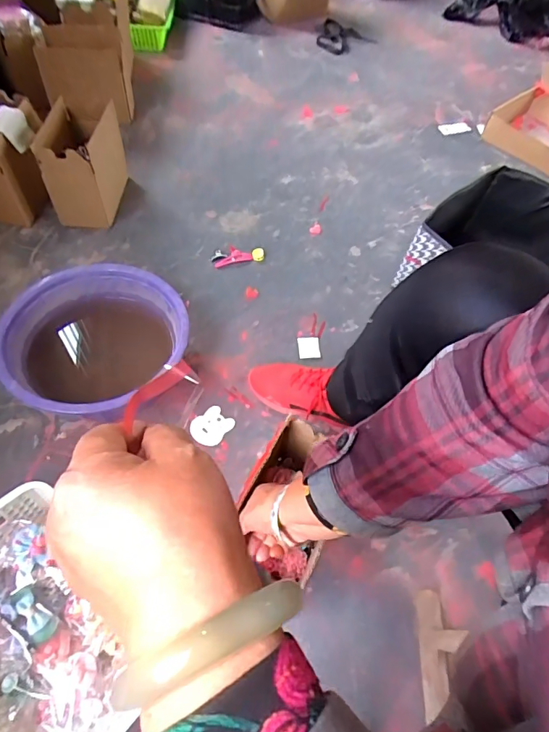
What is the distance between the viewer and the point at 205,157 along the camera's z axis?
3.868 ft

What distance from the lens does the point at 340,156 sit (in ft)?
4.083

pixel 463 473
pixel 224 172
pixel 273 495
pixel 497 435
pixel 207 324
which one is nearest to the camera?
pixel 497 435

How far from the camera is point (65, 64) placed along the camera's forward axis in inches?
45.85

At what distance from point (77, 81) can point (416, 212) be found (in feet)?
3.156

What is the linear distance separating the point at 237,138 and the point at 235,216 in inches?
12.05

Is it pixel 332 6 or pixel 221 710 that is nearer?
pixel 221 710

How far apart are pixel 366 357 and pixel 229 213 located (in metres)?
0.681

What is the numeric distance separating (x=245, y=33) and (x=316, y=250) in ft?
3.918

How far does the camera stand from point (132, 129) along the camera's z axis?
50.11 inches

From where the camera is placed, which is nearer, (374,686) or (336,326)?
(374,686)

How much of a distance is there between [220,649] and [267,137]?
1.351 meters

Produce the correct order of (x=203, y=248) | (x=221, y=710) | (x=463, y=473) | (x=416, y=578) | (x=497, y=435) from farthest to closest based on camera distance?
(x=203, y=248) → (x=416, y=578) → (x=463, y=473) → (x=497, y=435) → (x=221, y=710)

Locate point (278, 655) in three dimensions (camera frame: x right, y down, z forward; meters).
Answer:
(0.001, 0.095, 0.147)

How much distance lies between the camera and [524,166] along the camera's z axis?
1253 millimetres

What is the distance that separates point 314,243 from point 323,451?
28.80 inches

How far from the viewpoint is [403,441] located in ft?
1.118

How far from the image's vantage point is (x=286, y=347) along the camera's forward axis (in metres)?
0.873

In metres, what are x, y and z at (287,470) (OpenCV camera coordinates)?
(0.019, 0.148, 0.634)

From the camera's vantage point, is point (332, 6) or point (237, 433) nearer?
point (237, 433)

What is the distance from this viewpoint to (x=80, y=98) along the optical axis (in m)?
1.237

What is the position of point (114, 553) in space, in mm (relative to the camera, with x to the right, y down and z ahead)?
(-58, 68, 162)

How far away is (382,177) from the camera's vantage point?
119.0 centimetres
